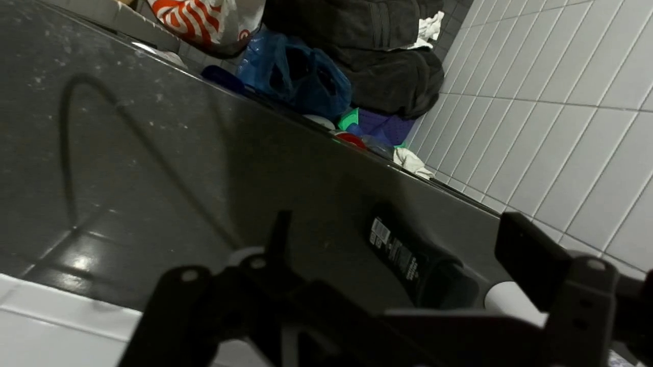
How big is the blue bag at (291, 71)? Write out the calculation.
Physical size: about 34.8 cm
Edge pixels: (246, 49), (350, 101)
Size in the image = sqrt((350 - 246)^2 + (101 - 49)^2) = 116 px
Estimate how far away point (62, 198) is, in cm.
29.5
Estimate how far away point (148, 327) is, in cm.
8.6
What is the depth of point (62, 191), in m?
0.29
